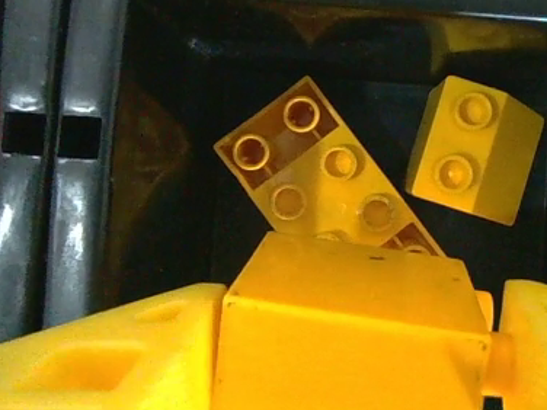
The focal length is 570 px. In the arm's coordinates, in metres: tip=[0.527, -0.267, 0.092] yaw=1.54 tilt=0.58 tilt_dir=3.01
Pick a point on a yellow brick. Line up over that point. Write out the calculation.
Yellow brick: at (344, 386)
Where the gripper would land: (361, 314)
Offset right in the picture ≈ -0.004 m
Offset up in the picture ≈ -0.006 m
Picture right, in the arm's axes = (cos(yaw), sin(yaw)) = (cos(1.54), sin(1.54)) = (0.031, 1.000)
Picture up, in the arm's axes = (-sin(yaw), cos(yaw)) = (-1.000, 0.031)
Move = offset right · picture right + offset up · picture up = -0.004 · (0.031, 1.000) + (-0.006) · (-1.000, 0.031) = (0.006, -0.004) m
Goal = tip + move = (0.527, -0.267) + (0.006, -0.004) = (0.533, -0.271) m
Length of the move = √(0.006² + (-0.004)²) = 0.007 m
Already lined up (within 0.02 m)? 0.007 < 0.02, so yes
